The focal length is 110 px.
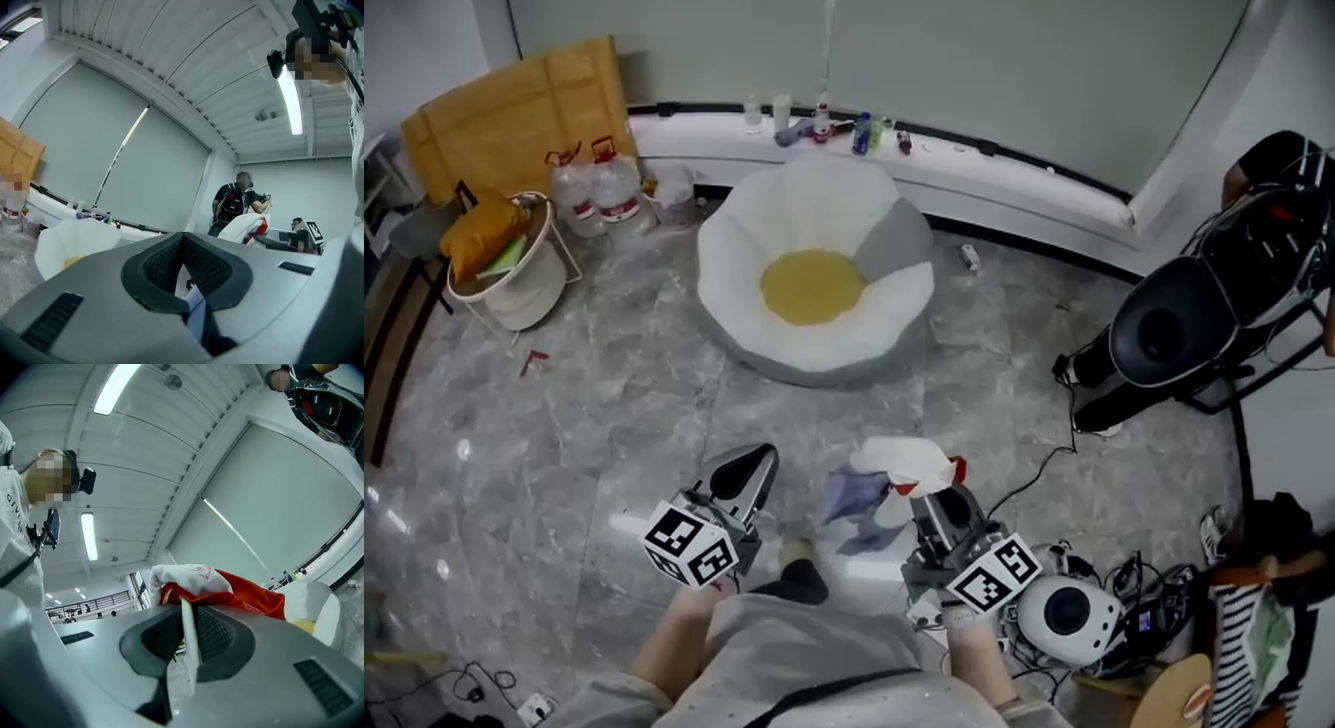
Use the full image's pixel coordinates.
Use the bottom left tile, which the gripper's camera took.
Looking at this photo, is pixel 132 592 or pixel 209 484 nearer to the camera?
pixel 209 484

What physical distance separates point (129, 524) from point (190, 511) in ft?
4.91

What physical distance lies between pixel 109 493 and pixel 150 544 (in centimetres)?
203.0

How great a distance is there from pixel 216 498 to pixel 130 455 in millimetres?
1713

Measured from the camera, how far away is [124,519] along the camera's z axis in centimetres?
223.9

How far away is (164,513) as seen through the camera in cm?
271.4

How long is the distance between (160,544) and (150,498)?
1.46m

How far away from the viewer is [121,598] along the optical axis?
6382mm

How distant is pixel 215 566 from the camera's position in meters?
2.10

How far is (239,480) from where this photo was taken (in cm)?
155.6

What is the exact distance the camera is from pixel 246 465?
141.1 cm

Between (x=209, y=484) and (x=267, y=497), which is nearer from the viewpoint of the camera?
(x=267, y=497)

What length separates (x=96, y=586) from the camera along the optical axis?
5.66 m

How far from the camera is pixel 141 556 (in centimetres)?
364.3

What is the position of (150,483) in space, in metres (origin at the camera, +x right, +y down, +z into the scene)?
(-0.621, -1.236, 1.905)

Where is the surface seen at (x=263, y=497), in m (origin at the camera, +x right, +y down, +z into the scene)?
(1.251, -0.756, 1.313)

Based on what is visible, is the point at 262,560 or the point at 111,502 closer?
the point at 262,560

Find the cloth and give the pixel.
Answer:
[202, 580]
